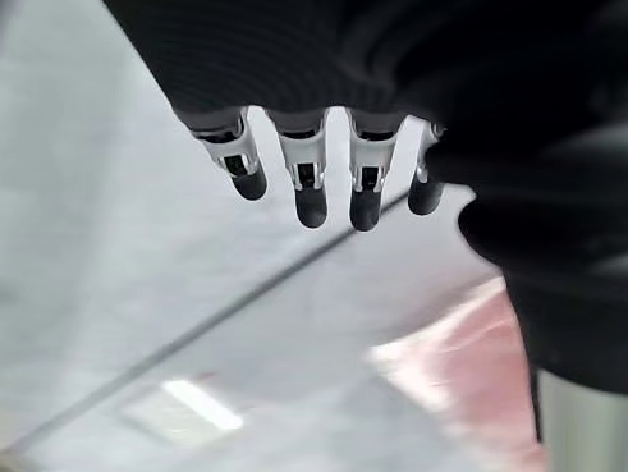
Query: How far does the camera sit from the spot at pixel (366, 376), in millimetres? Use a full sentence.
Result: The camera is separated from the spot at pixel (366, 376) by 417 mm.
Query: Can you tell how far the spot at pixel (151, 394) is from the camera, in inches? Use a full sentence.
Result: The spot at pixel (151, 394) lies at roughly 21.9 in from the camera.
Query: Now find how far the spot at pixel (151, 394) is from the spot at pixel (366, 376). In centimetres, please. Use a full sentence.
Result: The spot at pixel (366, 376) and the spot at pixel (151, 394) sit about 31.8 cm from each other.
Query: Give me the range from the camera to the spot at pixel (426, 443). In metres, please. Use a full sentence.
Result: From the lens, the spot at pixel (426, 443) is about 0.459 m away.
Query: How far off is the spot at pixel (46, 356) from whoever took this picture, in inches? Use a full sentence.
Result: The camera is separated from the spot at pixel (46, 356) by 22.2 in.
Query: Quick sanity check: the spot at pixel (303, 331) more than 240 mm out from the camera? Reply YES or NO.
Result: YES
